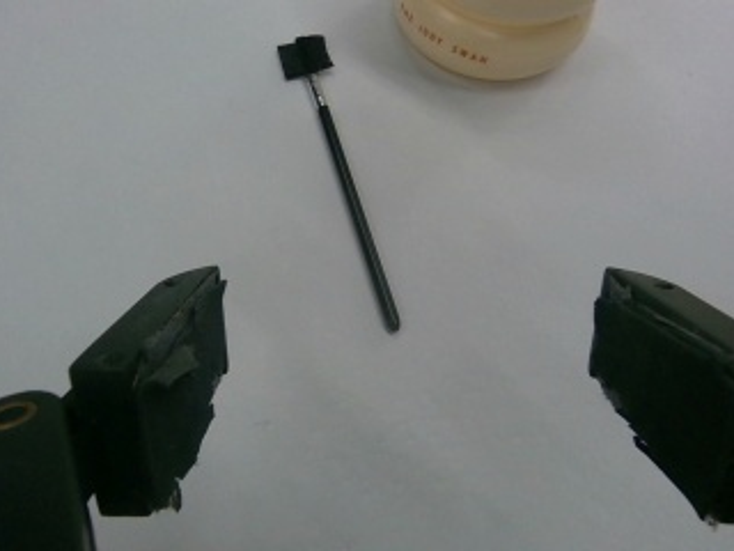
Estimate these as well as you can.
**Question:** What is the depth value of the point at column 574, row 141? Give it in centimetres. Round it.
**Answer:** Roughly 25 cm from the viewpoint.

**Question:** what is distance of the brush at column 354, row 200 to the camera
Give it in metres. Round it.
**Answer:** Roughly 0.22 m.

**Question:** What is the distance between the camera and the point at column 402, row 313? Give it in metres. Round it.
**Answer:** Close to 0.20 m.

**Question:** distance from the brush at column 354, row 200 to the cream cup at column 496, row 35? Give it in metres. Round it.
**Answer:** Approximately 0.10 m.

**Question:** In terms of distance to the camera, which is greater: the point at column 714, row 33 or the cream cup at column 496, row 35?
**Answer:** The point at column 714, row 33 is more distant.

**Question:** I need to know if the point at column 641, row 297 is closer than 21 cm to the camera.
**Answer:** yes

